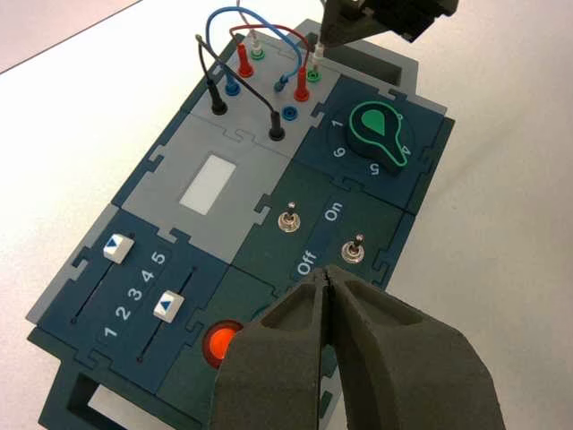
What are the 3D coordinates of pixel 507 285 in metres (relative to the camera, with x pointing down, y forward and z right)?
(0.068, 0.363, 0.212)

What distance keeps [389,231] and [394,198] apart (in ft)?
0.092

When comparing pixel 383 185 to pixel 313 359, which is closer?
pixel 313 359

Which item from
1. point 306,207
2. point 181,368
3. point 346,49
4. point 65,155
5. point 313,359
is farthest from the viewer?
point 65,155

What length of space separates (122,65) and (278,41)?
0.209 metres

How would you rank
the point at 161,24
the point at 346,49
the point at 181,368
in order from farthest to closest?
1. the point at 161,24
2. the point at 346,49
3. the point at 181,368

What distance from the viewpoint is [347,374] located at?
0.360 feet

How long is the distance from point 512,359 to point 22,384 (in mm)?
430

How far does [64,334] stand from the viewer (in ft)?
0.887

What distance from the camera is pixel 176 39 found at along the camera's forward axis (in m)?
0.474

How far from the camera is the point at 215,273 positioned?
0.936 ft

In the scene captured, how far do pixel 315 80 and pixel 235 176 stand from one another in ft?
0.381

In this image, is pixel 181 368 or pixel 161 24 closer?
pixel 181 368

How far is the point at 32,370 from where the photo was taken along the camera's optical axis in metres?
0.341

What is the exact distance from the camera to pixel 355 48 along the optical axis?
36.0 cm

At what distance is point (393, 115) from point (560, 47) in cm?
32.8

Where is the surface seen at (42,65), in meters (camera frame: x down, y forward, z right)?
(-0.175, 0.461, -0.285)

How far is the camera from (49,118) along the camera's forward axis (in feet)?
1.425

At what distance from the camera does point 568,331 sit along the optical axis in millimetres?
347

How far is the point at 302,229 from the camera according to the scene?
297 mm

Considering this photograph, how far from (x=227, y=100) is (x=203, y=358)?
21.2cm

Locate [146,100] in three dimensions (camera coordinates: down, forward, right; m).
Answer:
(-0.129, 0.442, -0.157)

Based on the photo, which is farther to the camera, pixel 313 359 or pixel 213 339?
pixel 213 339
